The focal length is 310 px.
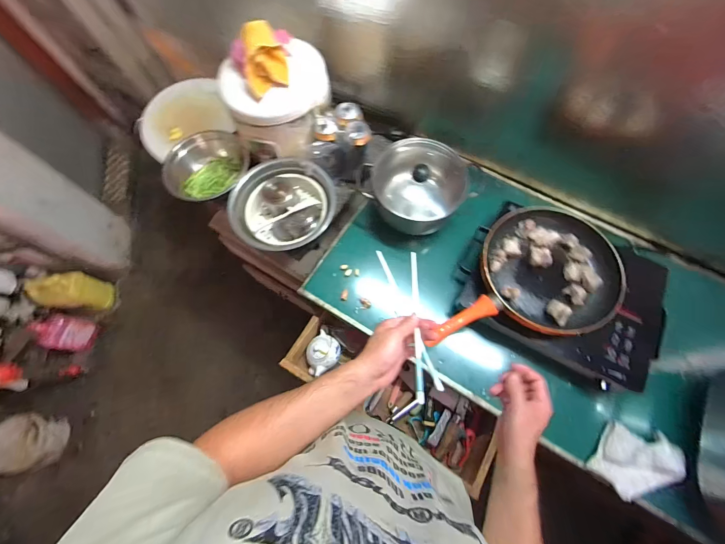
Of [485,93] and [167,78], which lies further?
[167,78]

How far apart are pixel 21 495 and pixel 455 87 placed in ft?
7.34

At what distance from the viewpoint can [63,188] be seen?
1.30m

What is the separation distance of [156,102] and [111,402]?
55.06 inches

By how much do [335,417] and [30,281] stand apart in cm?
166.2

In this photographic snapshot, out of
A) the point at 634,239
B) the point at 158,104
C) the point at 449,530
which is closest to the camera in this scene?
the point at 449,530

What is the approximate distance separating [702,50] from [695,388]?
68.1 centimetres

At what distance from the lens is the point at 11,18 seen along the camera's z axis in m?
1.39

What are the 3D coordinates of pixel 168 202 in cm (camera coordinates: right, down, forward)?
(-118.1, -42.2, 188.2)

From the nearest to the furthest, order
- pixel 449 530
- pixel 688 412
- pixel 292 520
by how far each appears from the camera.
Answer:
pixel 292 520, pixel 449 530, pixel 688 412

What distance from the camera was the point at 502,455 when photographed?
478mm

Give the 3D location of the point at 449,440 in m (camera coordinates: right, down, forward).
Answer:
(0.213, 0.414, 0.758)

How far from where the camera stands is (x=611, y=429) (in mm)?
652

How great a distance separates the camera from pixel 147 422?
4.941ft

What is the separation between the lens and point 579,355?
0.65 meters

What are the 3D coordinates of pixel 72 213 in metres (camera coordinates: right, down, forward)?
(-1.271, -0.258, 1.355)

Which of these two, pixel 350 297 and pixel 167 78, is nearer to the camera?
pixel 350 297

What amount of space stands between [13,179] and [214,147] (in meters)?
0.90

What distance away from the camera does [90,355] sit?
59.76 inches

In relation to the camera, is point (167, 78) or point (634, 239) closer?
point (634, 239)

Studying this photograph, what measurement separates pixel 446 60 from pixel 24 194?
1.59 m

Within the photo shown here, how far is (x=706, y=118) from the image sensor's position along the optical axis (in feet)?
2.10

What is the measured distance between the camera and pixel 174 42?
4.062ft
